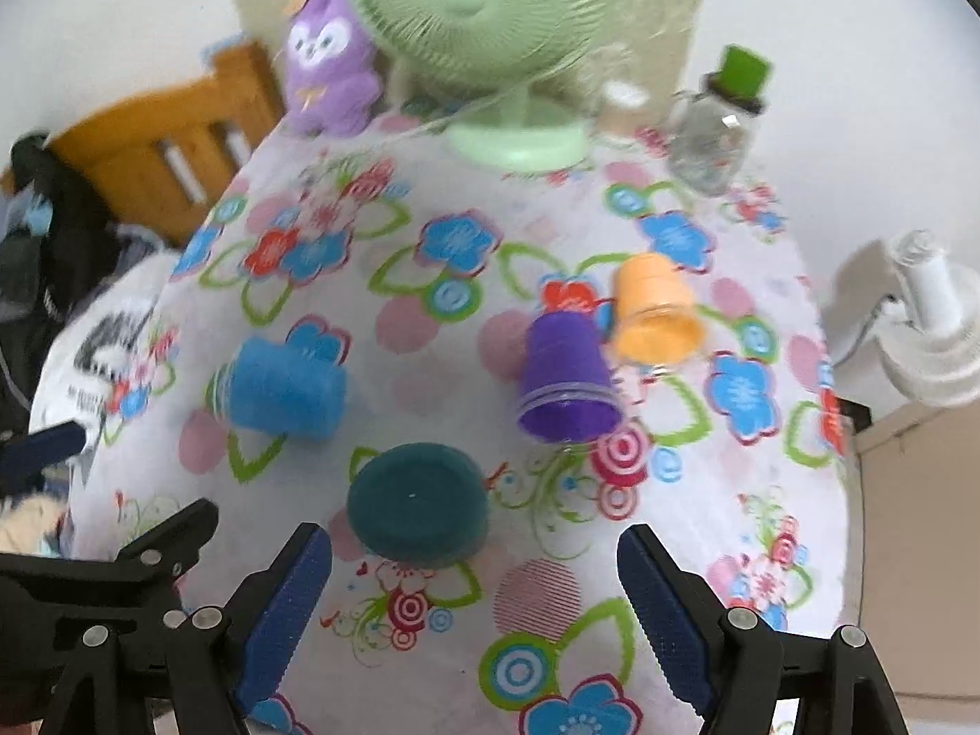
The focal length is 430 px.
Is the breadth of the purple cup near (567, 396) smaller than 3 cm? no
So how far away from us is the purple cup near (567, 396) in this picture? roughly 23.9 cm
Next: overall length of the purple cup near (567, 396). roughly 9.2 cm
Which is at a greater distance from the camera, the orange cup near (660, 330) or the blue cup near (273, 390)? the orange cup
